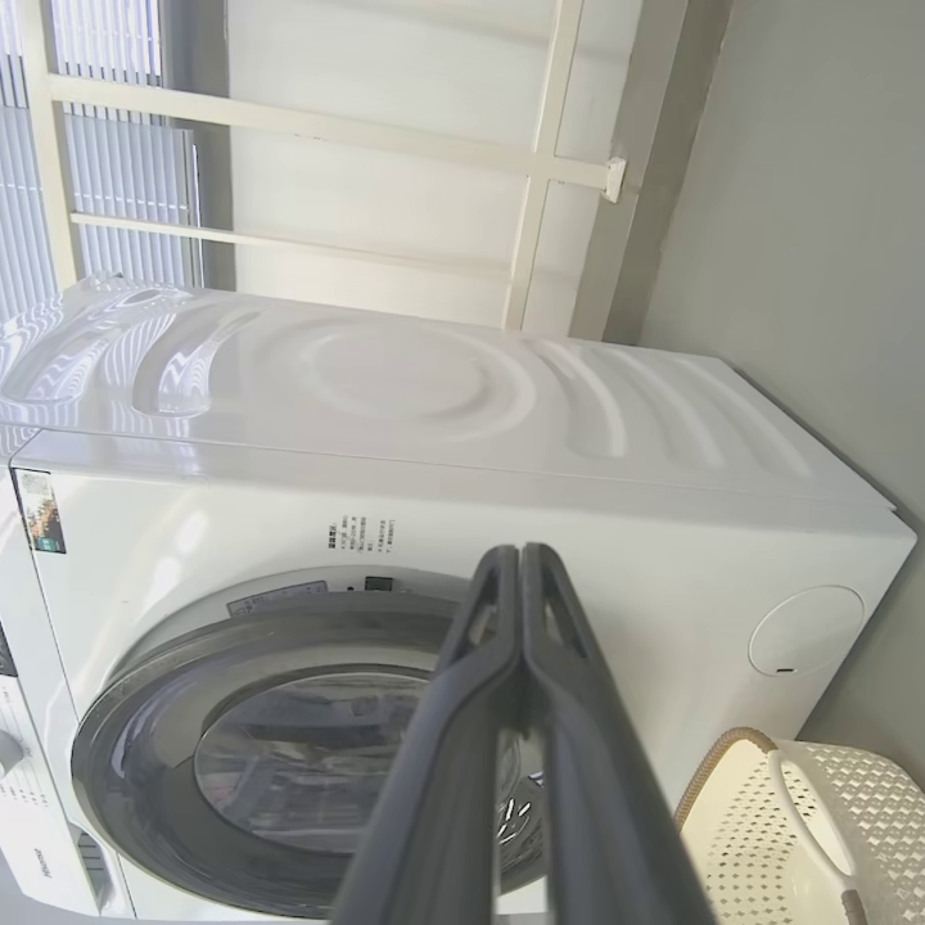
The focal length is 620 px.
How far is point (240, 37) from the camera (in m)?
0.939
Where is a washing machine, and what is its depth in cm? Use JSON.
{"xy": [189, 490], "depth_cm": 40.2}
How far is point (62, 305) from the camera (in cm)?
59.9
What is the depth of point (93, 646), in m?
0.458
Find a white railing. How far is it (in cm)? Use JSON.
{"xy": [53, 88], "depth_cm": 84.3}
